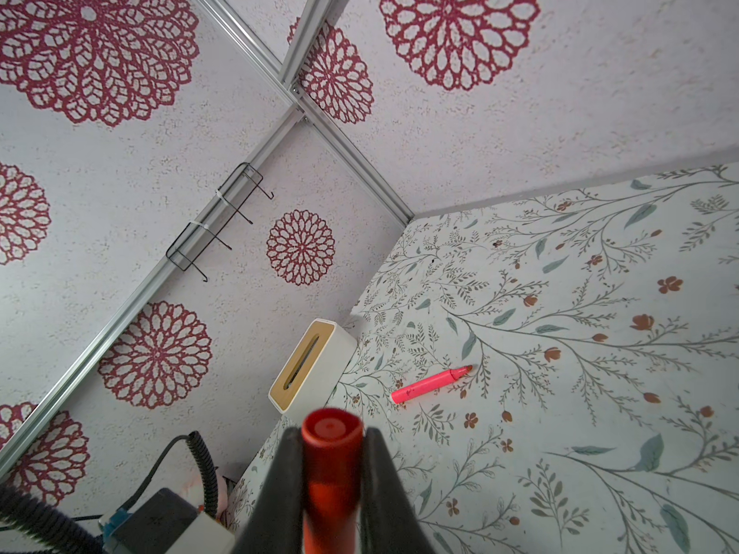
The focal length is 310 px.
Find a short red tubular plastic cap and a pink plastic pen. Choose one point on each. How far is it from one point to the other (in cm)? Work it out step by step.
Short red tubular plastic cap: at (332, 428), depth ≈ 8.4 cm
Pink plastic pen: at (445, 377), depth ≈ 38.2 cm
Difference in the image plane ≈ 16.2 cm
Depth difference = 38.2 − 8.4 = 29.8 cm
Distance = √(difference in the image plane² + depth difference²) = √(16.2² + 29.8²) = 33.9 cm
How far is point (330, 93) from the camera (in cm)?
65.7
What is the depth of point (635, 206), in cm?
34.0
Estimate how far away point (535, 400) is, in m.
0.297
